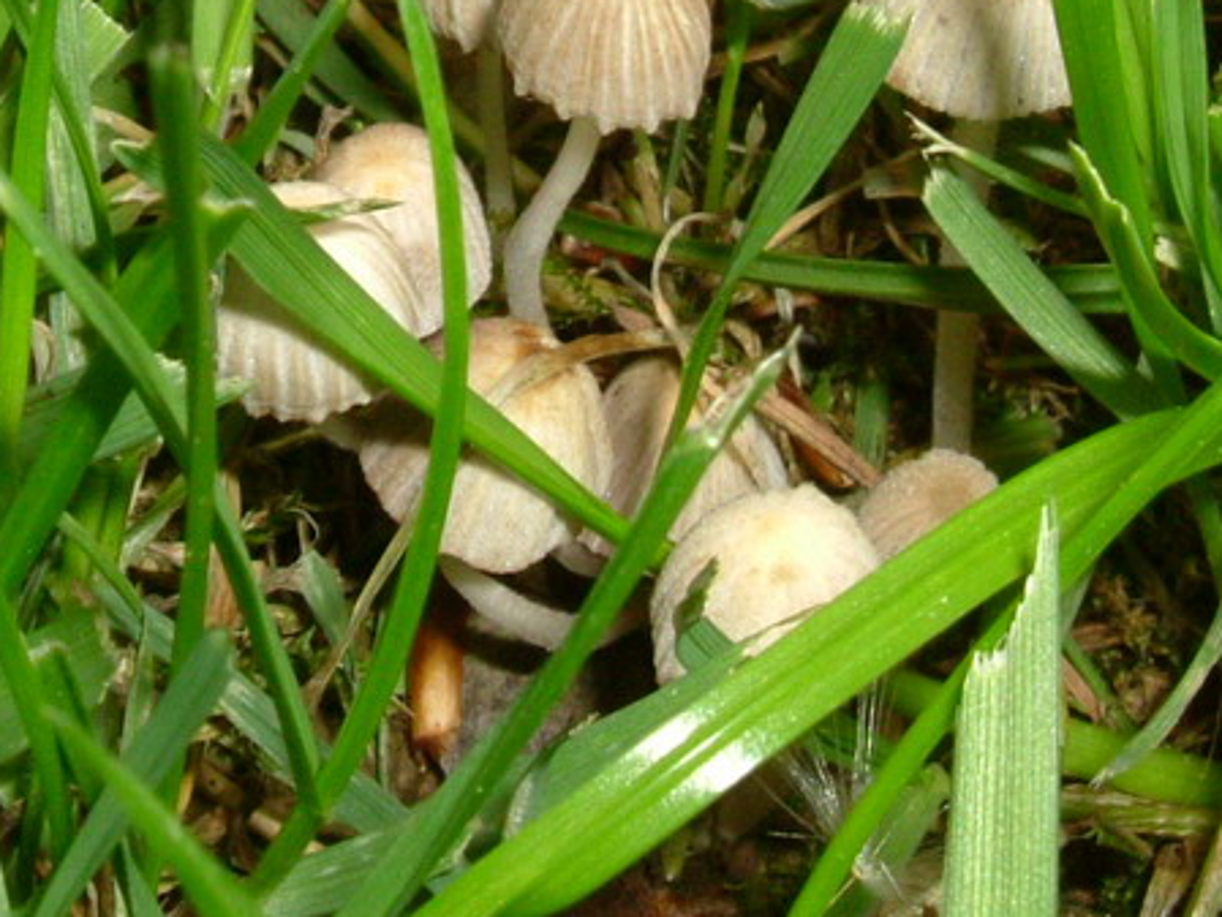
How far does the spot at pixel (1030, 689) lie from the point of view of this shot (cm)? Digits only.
16.4
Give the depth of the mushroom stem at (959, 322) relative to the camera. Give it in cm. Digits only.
21.2
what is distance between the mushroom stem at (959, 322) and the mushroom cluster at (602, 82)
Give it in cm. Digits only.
3.0
